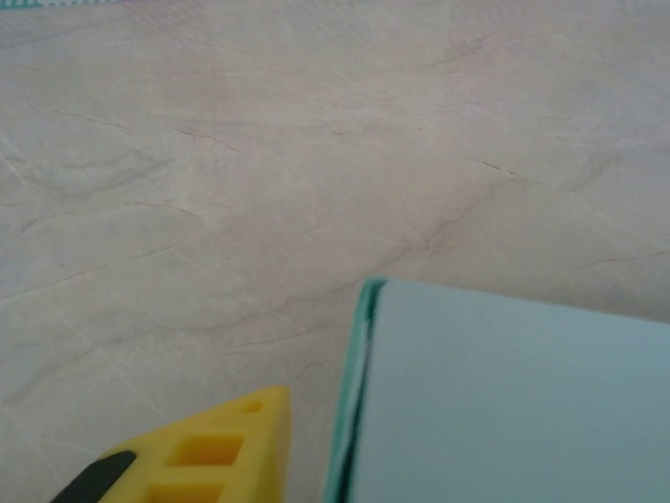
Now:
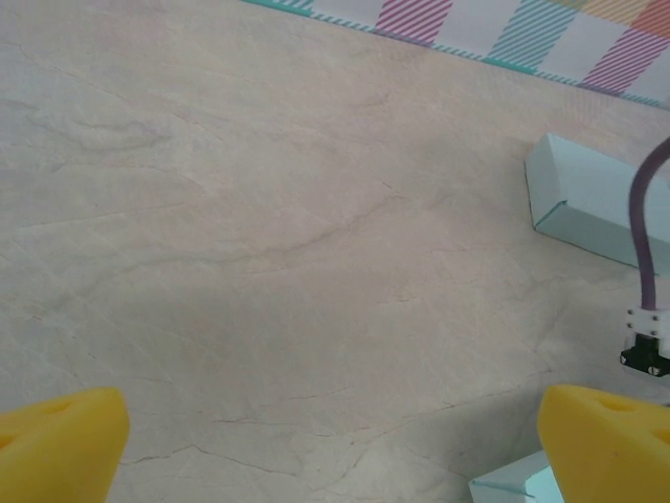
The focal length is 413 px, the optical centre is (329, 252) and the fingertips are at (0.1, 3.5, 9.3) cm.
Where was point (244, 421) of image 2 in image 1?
out of view
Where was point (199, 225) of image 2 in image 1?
[189, 275]
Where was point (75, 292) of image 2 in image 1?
[5, 400]
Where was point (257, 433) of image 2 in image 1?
out of view
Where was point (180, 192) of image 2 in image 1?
[170, 231]
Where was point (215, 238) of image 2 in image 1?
[208, 292]
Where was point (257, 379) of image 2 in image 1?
out of view
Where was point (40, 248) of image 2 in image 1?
out of view
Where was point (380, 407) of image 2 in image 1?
out of view
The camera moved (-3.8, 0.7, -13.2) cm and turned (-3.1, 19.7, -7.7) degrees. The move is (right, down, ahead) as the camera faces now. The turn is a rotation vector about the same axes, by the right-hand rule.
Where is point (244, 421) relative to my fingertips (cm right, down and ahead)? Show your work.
Match in image 1: out of view, so can't triangulate
Depth by eye ≈ 23.5 cm
Right of the camera = (x - centre x) × depth / focal length = (244 - 329) × 23.5 / 413 = -4.8 cm
Down from the camera = (y - centre y) × depth / focal length = (421 - 252) × 23.5 / 413 = 9.6 cm
From the fingertips = (right, down, depth) - fingertips = (-4.8, 9.6, 23.5) - (0.1, 3.5, 9.3) = (-4.9, 6.1, 14.2) cm
Would the fingertips close on that exact spot? no
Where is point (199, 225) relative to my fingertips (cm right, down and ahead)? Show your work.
Match in image 1: (189, 275)
Lens distortion: small
Without the rotation = (189, 275) rotated by (3.1, -19.7, 7.7) degrees = (1, 221)
Disparity in x = 1 - 199 = -198 px
Pixels from centre = 1 - 329 = -328 px
Depth = (focal length × move right - pixels from centre × move ahead) / disparity = (413 × (-3.8) - (-328) × (-13.2)) / (-198) = (-1569.4 - 4329.6) / (-198) = -5899 / (-198) = 29.8 cm
Right of the camera = (x - centre x) × depth / focal length = (199 - 329) × 29.8 / 413 = -9.4 cm
Down from the camera = (y - centre y) × depth / focal length = (225 - 252) × 29.8 / 413 = -1.9 cm
From the fingertips = (right, down, depth) - fingertips = (-9.4, -1.9, 29.8) - (0.1, 3.5, 9.3) = (-9.5, -5.4, 20.5) cm
Would the fingertips close on that exact spot? no
